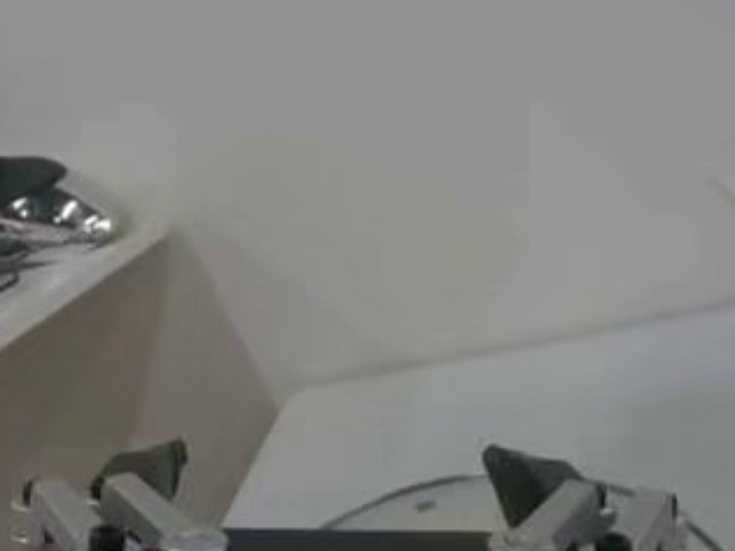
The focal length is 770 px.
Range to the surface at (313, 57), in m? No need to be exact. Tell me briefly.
Roughly 0.71 m.

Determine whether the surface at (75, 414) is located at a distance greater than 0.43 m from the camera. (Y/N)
Y

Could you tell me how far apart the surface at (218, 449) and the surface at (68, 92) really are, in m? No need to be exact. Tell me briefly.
About 0.41 m, straight-line.

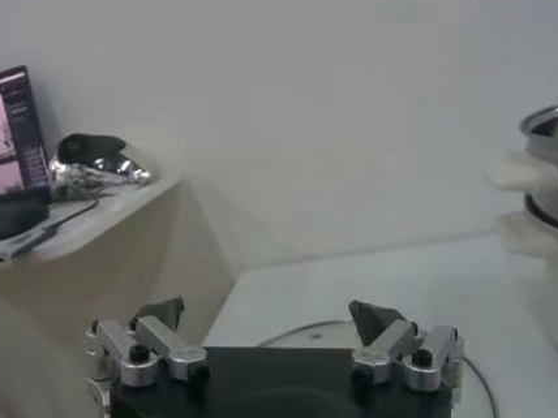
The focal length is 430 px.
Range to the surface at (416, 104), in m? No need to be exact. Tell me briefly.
Roughly 0.69 m.

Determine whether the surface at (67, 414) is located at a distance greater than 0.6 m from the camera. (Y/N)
Y

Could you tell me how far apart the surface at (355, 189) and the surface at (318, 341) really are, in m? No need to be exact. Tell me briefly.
About 0.30 m, straight-line.

